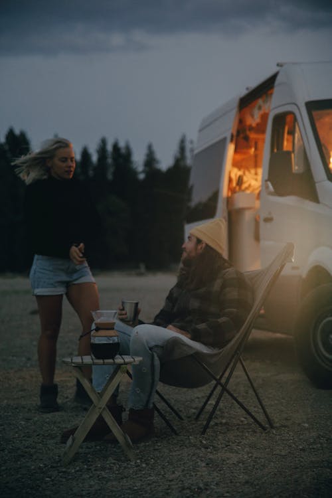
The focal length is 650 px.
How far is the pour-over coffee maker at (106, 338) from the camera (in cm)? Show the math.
Edges: (105, 310), (104, 360)
Physical span: about 28.0 cm
Apparent span = sqrt((105 - 104)^2 + (360 - 310)^2) = 50 px
Distance from the camera = focal length * physical span / apparent span = 650 * 28.0 / 50 = 364.0 cm
